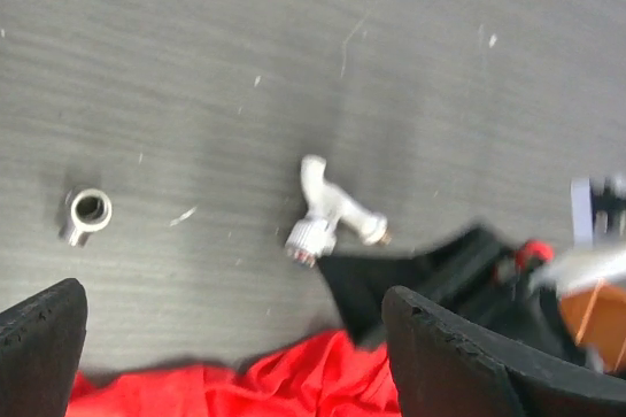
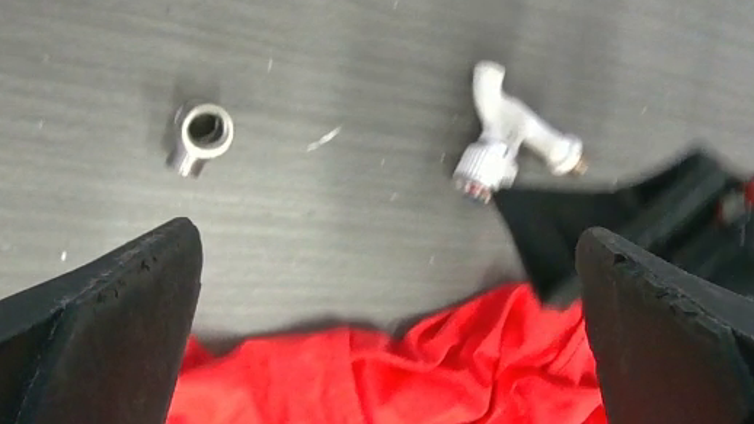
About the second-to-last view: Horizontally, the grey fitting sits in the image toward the left.
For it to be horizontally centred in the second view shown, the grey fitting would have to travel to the right.
